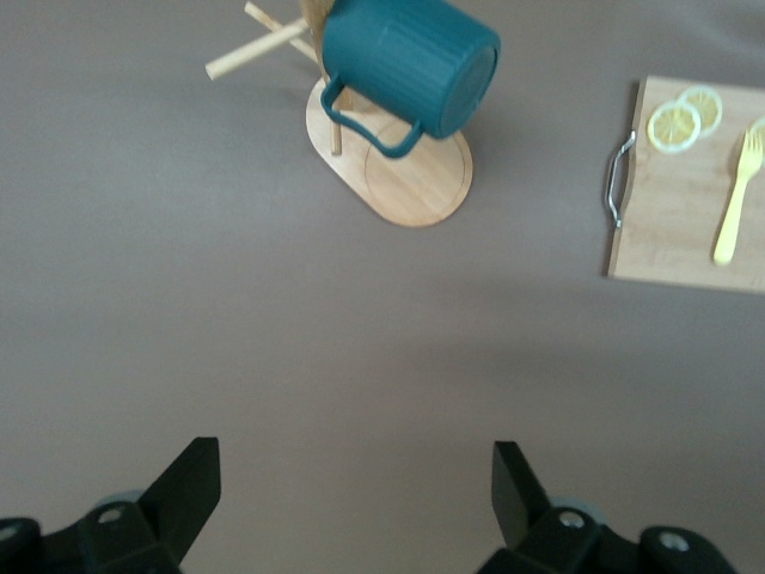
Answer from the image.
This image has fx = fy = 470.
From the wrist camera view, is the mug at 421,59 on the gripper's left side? Nope
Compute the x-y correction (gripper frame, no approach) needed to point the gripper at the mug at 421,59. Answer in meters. 0.032m right, 0.194m up
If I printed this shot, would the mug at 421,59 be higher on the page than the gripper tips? Yep
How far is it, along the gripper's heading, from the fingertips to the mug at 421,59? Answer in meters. 0.136m
